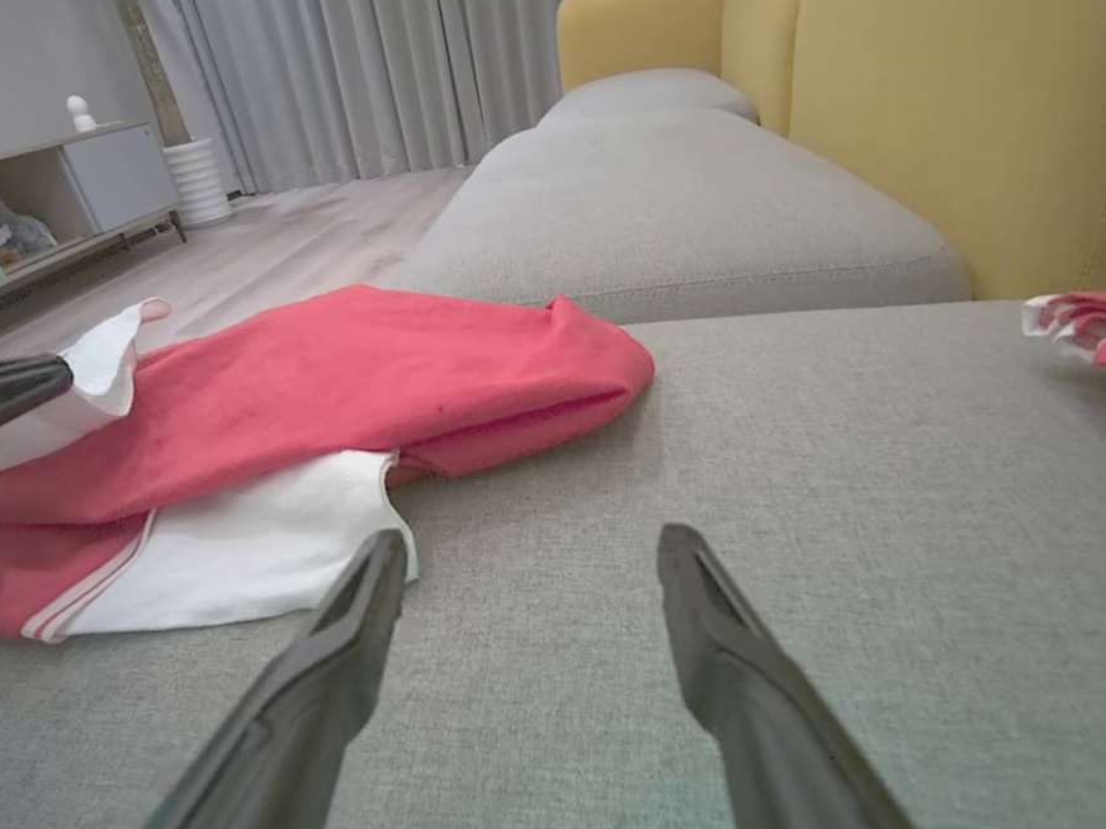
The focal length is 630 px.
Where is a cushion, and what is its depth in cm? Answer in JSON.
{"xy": [660, 213], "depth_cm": 60.3}
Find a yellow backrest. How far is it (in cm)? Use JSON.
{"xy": [761, 67], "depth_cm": 148.0}
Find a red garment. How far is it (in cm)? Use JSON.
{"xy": [452, 380], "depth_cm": 22.6}
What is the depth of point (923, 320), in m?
0.331
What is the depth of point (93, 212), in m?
2.245
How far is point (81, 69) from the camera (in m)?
2.524
